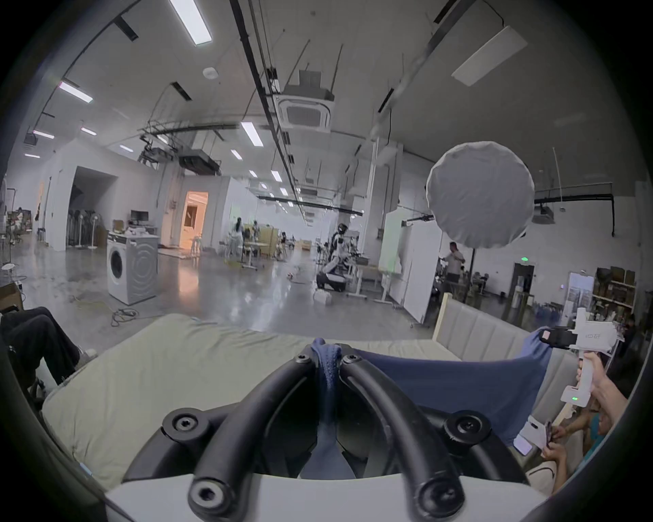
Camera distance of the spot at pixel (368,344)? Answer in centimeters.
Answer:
about 119.0 cm
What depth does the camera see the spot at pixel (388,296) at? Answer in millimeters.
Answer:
about 4641 mm
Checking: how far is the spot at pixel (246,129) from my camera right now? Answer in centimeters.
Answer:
about 353.9 cm
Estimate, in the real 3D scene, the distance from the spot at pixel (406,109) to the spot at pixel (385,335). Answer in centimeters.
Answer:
about 545.5 cm
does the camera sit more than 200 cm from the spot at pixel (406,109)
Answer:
yes
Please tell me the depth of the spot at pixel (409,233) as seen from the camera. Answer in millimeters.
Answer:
about 3948 mm
